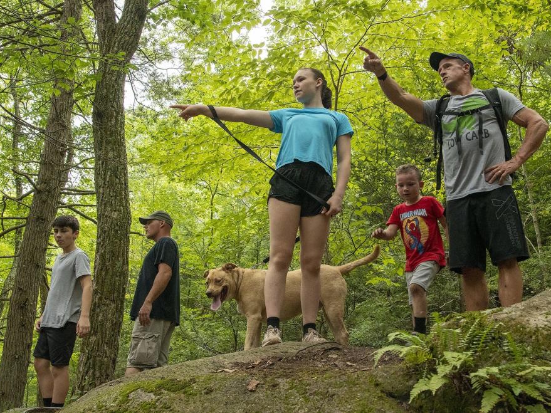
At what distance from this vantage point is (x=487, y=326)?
2.35m

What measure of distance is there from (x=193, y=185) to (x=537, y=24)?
13.5 meters

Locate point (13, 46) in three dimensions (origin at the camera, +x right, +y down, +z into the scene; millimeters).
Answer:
(-3124, -1907, 5371)

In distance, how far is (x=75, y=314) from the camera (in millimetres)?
5225

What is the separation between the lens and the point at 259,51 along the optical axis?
24.1 feet

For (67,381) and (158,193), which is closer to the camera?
(67,381)

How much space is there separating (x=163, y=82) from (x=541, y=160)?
8.49 m

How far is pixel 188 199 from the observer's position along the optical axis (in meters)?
21.1

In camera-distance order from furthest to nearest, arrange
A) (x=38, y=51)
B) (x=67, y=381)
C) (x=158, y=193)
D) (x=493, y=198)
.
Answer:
(x=158, y=193), (x=38, y=51), (x=67, y=381), (x=493, y=198)

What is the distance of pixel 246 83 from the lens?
775 centimetres

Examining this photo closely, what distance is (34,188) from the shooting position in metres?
9.32

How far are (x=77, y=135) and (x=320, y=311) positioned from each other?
6.00 metres

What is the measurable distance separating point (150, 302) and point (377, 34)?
530cm

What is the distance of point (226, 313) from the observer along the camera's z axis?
408 inches

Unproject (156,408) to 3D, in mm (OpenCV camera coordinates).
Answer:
(-701, 1194, 2635)

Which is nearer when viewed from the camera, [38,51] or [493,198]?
[493,198]

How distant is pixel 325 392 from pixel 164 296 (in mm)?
3055

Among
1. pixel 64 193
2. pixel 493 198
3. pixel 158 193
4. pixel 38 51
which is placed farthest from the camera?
pixel 158 193

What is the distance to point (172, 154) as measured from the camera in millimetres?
7756

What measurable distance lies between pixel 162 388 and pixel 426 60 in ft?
23.5

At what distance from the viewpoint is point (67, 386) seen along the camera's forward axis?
5.01 metres

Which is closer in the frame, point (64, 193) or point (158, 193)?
point (64, 193)

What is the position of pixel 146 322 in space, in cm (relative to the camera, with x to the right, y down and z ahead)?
(-141, 127, 491)
